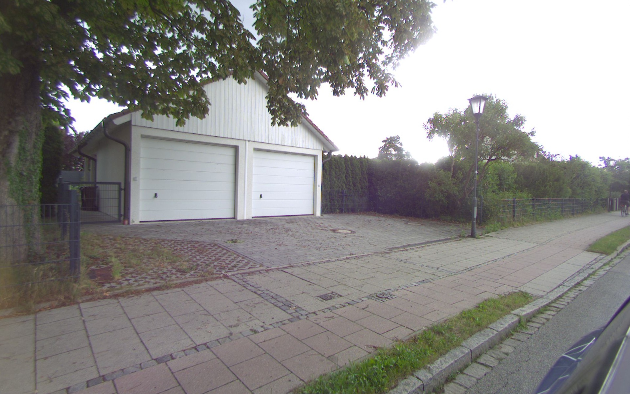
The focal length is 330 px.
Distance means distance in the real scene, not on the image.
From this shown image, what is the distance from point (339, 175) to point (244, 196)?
6.03 m

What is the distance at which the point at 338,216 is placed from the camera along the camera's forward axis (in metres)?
12.8

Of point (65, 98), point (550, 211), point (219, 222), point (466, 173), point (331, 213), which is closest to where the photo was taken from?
point (65, 98)

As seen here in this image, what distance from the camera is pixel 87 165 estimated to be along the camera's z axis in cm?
1752

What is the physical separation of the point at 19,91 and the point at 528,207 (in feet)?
55.0

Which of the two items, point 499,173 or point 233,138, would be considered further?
point 499,173

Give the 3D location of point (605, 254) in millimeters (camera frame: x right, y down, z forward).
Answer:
(7174, 1445, 7925)

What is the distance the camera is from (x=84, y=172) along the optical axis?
57.0 ft

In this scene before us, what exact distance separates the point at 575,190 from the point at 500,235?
1562 cm

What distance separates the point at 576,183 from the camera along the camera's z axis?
21110 millimetres

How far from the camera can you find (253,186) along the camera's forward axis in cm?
1098

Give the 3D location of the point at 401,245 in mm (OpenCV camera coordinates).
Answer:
(2220, 1233, 7984)

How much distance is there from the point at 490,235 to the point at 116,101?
10.5 meters

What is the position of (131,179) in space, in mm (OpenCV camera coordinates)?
(-4638, -336, 8424)

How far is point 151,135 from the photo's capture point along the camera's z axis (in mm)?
8827

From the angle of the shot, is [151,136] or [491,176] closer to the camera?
[151,136]

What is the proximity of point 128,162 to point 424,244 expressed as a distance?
7.96 meters

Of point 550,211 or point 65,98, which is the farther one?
point 550,211

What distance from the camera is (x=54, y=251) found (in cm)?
477

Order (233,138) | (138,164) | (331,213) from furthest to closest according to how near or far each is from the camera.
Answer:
(331,213) → (233,138) → (138,164)

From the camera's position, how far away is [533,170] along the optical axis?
1731cm

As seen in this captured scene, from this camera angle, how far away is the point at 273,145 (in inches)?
442

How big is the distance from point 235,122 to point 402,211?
896cm
